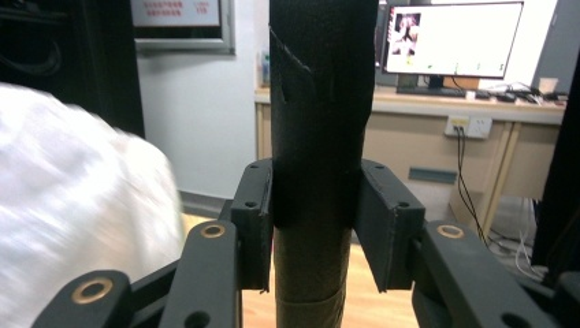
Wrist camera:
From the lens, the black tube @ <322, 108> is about 0.08 m away.
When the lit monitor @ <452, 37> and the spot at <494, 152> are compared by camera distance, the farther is the lit monitor @ <452, 37>.
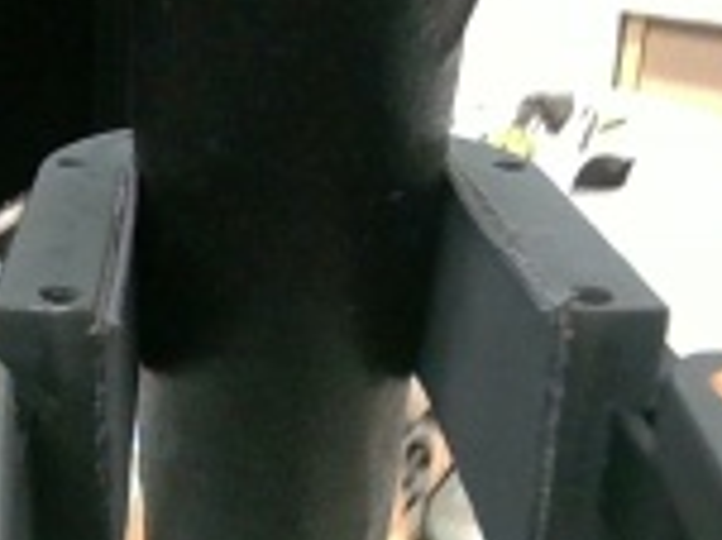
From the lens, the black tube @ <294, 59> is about 0.08 m away.
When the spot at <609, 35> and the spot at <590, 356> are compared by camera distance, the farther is the spot at <609, 35>.
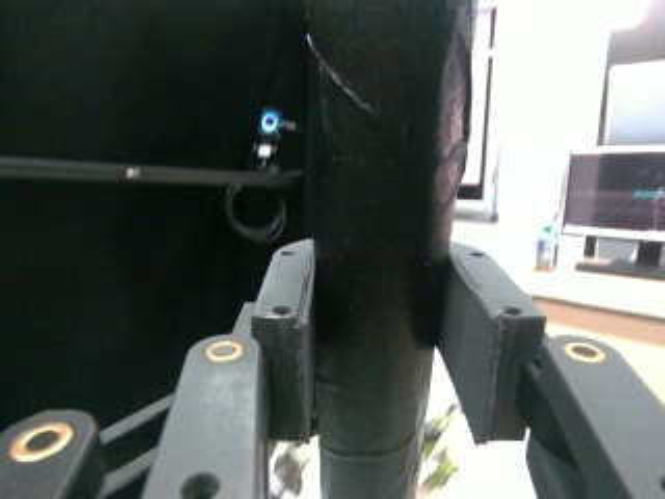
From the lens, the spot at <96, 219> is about 1.27 m away.
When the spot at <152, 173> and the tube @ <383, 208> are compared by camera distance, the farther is the spot at <152, 173>.
